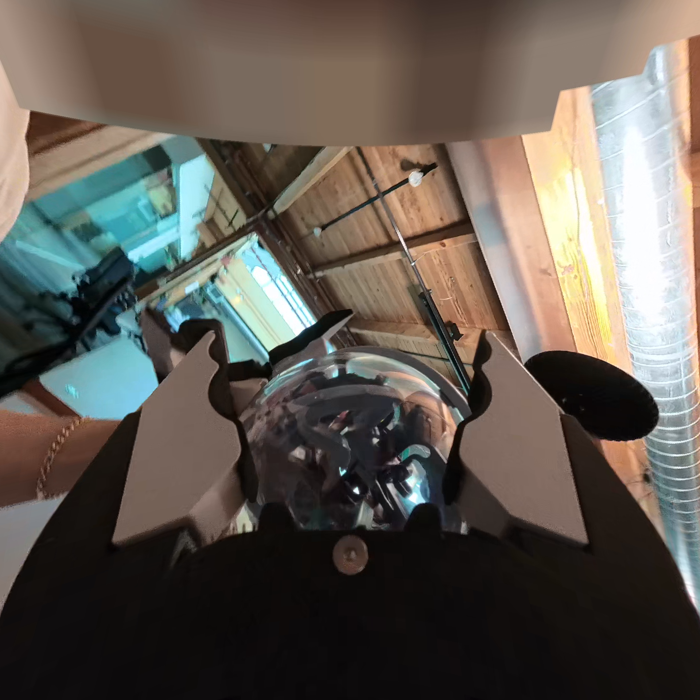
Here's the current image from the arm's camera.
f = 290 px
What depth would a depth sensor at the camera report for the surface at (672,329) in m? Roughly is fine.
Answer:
In camera coordinates, the surface at (672,329) has a depth of 1.39 m.
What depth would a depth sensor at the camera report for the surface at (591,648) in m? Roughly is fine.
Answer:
In camera coordinates, the surface at (591,648) has a depth of 0.04 m.
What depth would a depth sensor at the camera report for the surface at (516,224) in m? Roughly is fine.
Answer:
In camera coordinates, the surface at (516,224) has a depth of 1.83 m.
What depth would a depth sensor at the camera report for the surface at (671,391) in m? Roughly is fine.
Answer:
In camera coordinates, the surface at (671,391) has a depth of 1.56 m.
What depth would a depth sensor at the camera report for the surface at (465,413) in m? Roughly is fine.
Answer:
In camera coordinates, the surface at (465,413) has a depth of 0.16 m.
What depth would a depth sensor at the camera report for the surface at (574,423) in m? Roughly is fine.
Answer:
In camera coordinates, the surface at (574,423) has a depth of 0.08 m.
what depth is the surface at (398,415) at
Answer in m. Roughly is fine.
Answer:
Looking through the camera, the surface at (398,415) is about 0.15 m away.
